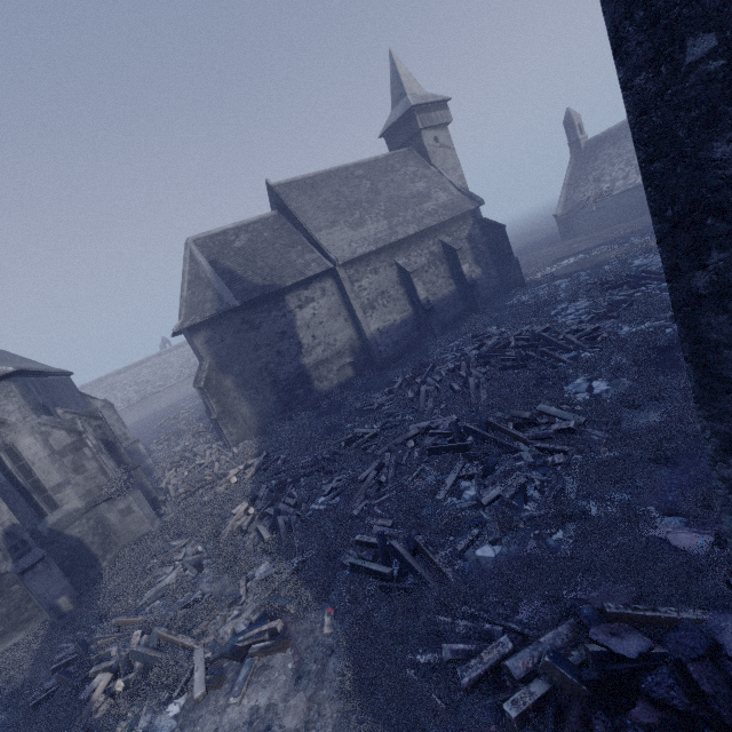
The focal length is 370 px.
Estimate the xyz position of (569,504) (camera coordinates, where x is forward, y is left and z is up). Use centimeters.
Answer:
(669, -371, -254)

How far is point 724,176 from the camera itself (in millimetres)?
2951

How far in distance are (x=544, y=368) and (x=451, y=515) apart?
7054 mm

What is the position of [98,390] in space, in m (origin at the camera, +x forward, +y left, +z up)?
(61.56, 44.92, -4.14)

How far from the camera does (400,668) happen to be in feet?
17.7

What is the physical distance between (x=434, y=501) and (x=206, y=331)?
628 inches

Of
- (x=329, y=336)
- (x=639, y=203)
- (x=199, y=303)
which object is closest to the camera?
(x=199, y=303)

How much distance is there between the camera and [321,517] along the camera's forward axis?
995 cm

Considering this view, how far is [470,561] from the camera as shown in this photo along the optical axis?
6.92 meters

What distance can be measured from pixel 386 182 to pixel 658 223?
83.9 feet

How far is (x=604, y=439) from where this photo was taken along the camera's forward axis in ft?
27.1

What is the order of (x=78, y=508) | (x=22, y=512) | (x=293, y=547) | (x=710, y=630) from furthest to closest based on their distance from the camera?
(x=78, y=508) → (x=22, y=512) → (x=293, y=547) → (x=710, y=630)

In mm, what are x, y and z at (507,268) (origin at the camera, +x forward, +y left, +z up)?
(27812, -10734, 7431)

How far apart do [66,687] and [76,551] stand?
209 inches

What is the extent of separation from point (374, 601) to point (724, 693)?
462 centimetres

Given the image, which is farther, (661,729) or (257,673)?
(257,673)

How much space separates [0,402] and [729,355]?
17501mm

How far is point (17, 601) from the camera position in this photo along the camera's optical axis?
1095 cm

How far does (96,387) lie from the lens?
62.1 m

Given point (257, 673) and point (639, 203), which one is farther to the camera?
point (639, 203)

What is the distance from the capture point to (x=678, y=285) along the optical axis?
3504 millimetres

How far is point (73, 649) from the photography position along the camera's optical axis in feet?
29.0

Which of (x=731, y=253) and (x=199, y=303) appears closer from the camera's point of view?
(x=731, y=253)
